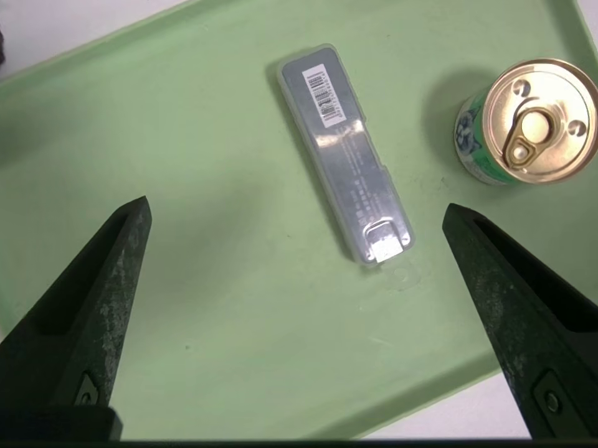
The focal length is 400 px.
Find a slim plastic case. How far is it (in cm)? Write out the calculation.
Location: (346, 155)
Endpoints: (302, 54), (388, 259)
Span in the image = √((388 − 302)² + (259 − 54)²) = 222 px
Real span ≈ 12.4 cm
Distance = focal length × real span ÷ span in the image = 400 × 12.4 ÷ 222 = 22.3 cm
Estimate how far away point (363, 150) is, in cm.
22.5
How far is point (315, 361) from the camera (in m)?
0.24
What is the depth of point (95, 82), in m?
0.23
